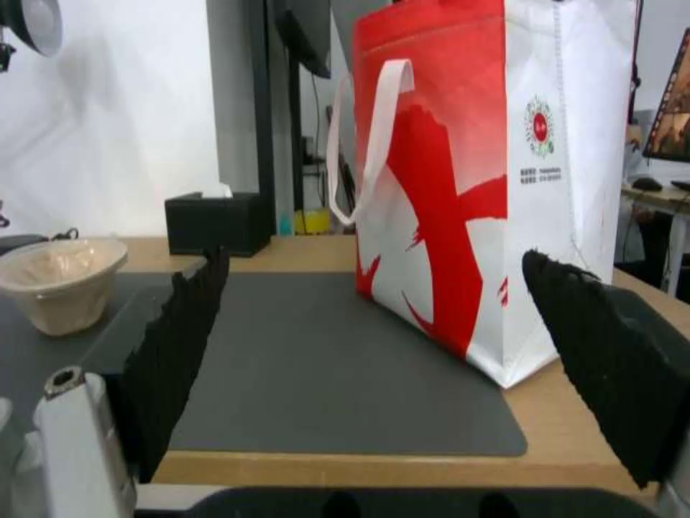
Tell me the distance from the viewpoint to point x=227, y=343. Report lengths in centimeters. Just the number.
45.0
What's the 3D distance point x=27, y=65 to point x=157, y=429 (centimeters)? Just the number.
121.4
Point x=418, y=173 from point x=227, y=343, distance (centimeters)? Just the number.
28.7
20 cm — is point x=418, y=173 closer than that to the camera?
No.
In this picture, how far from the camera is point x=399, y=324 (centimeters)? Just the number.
48.6
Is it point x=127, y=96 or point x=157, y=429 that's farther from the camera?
point x=127, y=96
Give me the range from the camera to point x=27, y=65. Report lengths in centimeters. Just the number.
89.9
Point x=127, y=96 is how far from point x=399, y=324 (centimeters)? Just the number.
86.0
